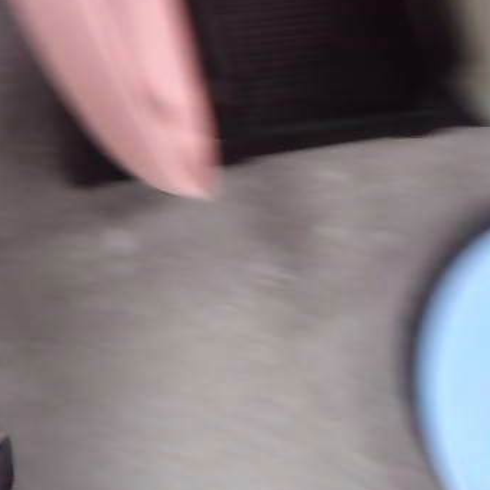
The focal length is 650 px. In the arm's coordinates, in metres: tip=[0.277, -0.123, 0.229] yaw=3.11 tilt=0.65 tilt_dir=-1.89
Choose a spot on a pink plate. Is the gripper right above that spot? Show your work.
Pink plate: at (108, 54)
Where the gripper would land: (175, 462)
Offset right in the image ≈ -0.035 m
Offset up in the image ≈ 0.114 m
Image right, in the arm's axes = (cos(yaw), sin(yaw)) = (cos(3.11), sin(3.11)) = (-1.000, 0.032)
Image up, in the arm's axes = (-sin(yaw), cos(yaw)) = (-0.032, -1.000)
Move = offset right · image right + offset up · image up = -0.035 · (-1.000, 0.032) + 0.114 · (-0.032, -1.000) = (0.031, -0.115) m
Goal = tip + move = (0.277, -0.123) + (0.031, -0.115) = (0.308, -0.238) m
Distance to move = √(0.031² + (-0.115)²) = 0.119 m
Lined up (within 0.02 m)? 0.119 ≥ 0.02, so no
